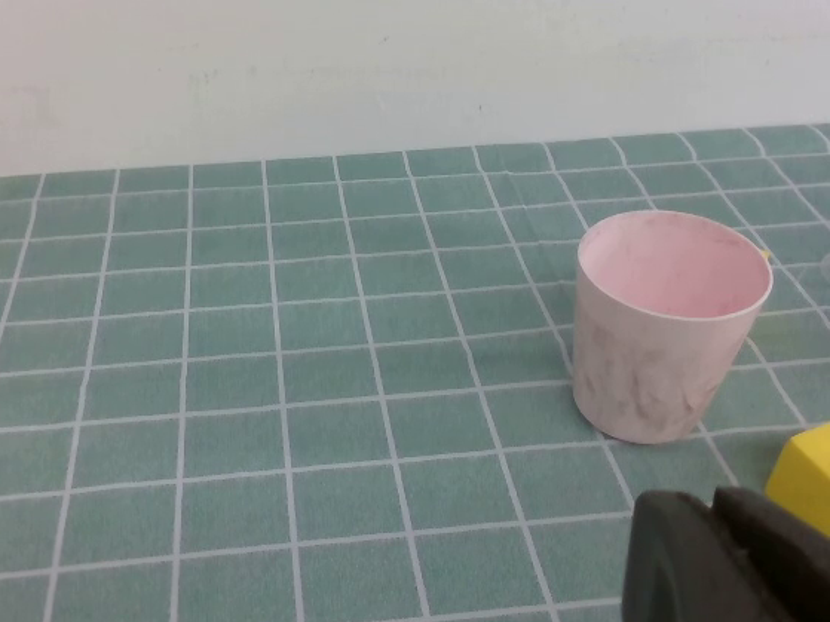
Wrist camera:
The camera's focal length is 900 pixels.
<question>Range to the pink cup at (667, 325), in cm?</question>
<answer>About 36.9 cm.</answer>
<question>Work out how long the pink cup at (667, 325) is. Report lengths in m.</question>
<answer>About 0.105 m.</answer>
